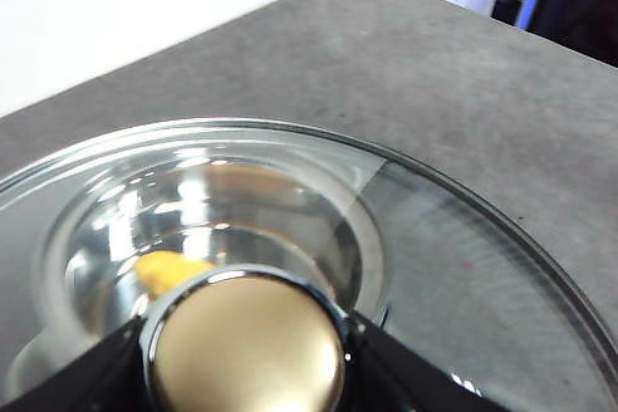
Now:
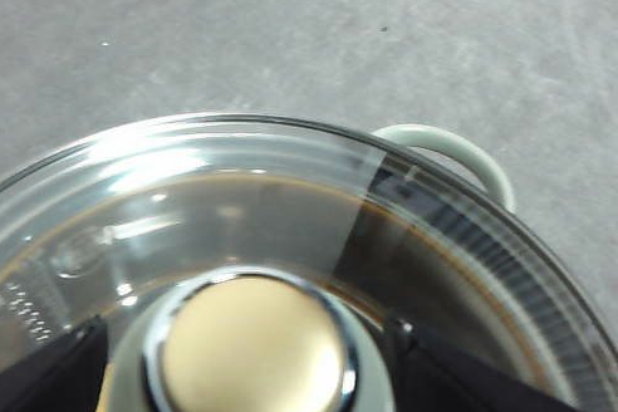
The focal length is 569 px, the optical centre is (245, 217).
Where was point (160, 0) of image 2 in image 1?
[199, 95]
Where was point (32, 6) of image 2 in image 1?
[119, 96]
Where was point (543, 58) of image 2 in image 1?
[445, 134]
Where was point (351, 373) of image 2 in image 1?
moved
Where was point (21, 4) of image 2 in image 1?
[112, 95]
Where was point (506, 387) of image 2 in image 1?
on the gripper
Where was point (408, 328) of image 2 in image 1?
on the gripper
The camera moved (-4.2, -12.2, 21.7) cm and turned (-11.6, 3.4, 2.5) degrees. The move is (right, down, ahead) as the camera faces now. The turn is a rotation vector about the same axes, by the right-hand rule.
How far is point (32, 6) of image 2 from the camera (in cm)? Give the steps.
Match in image 1: (119, 96)
Lens distortion: small
Without the rotation = (119, 96) rotated by (11.6, -3.4, -2.5) degrees = (65, -28)
Disparity in y = -28 - 6 = -34 px
Pixels from centre = -28 - 217 = -245 px
Depth = (focal length * move down - pixels from centre * move ahead) / disparity = (569 * (-12.2) - (-245) * 21.7) / (-34) = (-6941.8 - (-5316.5)) / (-34) = -1625.3 / (-34) = 47.8 cm
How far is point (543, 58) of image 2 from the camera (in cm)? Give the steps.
Match in image 1: (445, 134)
Lens distortion: small
Without the rotation = (445, 134) rotated by (11.6, -3.4, -2.5) degrees = (411, 5)
Disparity in x = 411 - 543 = -132 px
Pixels from centre = 411 - 245 = 166 px
Depth = (focal length * move right - pixels from centre * move ahead) / disparity = (569 * (-4.2) - 166 * 21.7) / (-132) = (-2389.8 - 3602.2) / (-132) = -5992 / (-132) = 45.4 cm
